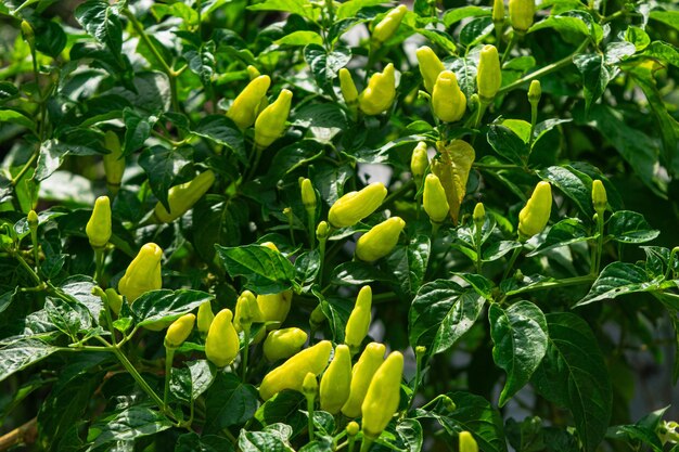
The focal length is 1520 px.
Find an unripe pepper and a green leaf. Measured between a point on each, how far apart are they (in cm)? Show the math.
Unripe pepper: pixel (383, 396), depth ≈ 71.9 cm
Green leaf: pixel (517, 343), depth ≈ 78.5 cm
Offset in the image plane ≈ 7.4 cm
Depth offset = 78.5 - 71.9 = 6.6 cm
Straight-line distance = √(offset in the image plane² + depth offset²) = √(7.4² + 6.6²) = 9.9 cm
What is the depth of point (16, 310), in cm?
87.9
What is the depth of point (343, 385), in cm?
76.1
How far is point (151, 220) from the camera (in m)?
0.977
